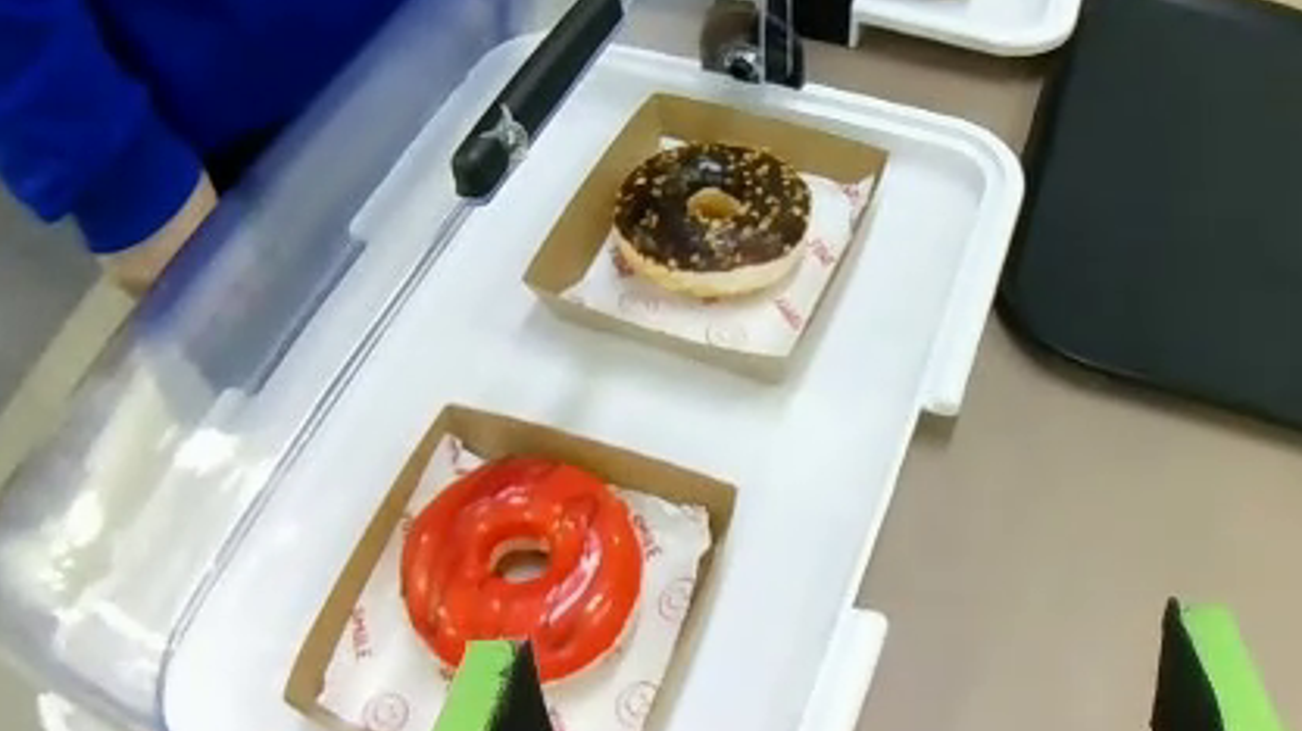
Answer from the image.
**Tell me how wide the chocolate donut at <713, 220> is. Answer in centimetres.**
Probably around 9.0 cm.

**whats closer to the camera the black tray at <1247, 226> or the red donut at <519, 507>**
Closer: the red donut

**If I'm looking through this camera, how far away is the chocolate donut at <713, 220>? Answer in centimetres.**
Close to 53.3 cm.

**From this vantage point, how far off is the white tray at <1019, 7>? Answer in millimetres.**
680 mm from the camera.

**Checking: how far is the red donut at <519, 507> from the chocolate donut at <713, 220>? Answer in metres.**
Somewhere around 0.179 m.

